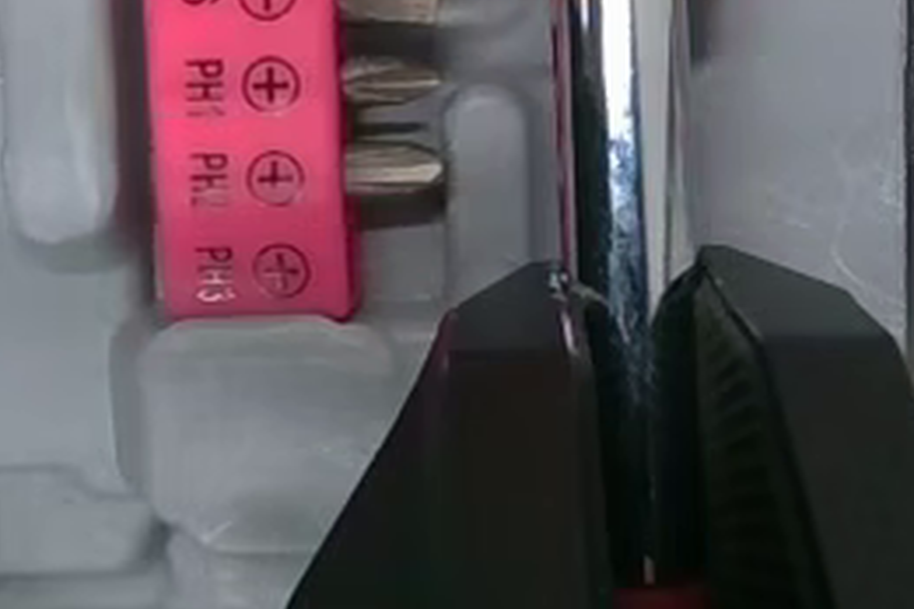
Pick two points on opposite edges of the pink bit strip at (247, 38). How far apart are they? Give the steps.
Physical size ≈ 1.7 cm
Opposite edges: (143, 43), (336, 34)
Size in the image = √((336 - 143)² + (43 - 34)²) = 193 px
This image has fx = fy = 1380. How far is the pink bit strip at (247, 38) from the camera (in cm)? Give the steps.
Depth = focal length · physical size / size in the image = 1380 · 1.7 / 193 = 12.2 cm
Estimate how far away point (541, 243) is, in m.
0.123
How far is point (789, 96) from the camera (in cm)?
12.1
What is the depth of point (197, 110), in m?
0.121
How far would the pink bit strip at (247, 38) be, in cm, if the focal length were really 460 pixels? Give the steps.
Depth = focal length · physical size / size in the image = 460 · 1.7 / 193 = 4.1 cm
